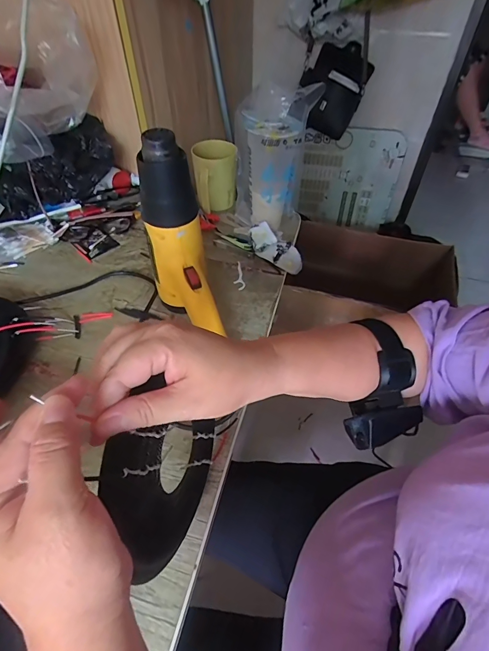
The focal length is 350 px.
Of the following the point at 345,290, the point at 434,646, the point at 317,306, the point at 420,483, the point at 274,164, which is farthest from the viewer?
the point at 345,290

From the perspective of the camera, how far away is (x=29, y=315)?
504 millimetres

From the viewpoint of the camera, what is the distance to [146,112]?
656 mm

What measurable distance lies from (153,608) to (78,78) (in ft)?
2.363

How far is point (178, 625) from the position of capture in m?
0.296

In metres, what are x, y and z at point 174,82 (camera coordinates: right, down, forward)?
(-0.140, -0.487, 0.704)

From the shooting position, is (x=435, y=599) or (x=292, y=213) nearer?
(x=435, y=599)

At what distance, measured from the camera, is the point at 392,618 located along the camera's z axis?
0.246 m

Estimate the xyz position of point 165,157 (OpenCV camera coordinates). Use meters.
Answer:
(-0.082, -0.174, 0.364)

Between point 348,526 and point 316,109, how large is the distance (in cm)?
122.8

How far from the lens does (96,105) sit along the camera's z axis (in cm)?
67.7

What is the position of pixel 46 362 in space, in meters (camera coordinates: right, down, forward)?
(-0.262, 0.050, 0.465)

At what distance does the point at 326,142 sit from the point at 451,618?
1.408 meters

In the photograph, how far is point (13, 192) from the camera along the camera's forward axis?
568 millimetres

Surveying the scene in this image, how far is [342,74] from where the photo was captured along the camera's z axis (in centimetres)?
115.9

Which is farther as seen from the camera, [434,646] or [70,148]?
[70,148]

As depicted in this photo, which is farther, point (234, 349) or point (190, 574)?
point (190, 574)

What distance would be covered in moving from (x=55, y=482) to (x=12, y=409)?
328mm

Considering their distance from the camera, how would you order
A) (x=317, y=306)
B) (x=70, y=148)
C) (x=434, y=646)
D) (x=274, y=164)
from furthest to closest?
(x=317, y=306)
(x=70, y=148)
(x=274, y=164)
(x=434, y=646)

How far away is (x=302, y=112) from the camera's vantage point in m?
0.543

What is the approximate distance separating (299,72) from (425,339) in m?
1.249

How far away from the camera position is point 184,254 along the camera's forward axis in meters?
0.434

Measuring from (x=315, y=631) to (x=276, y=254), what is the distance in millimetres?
480
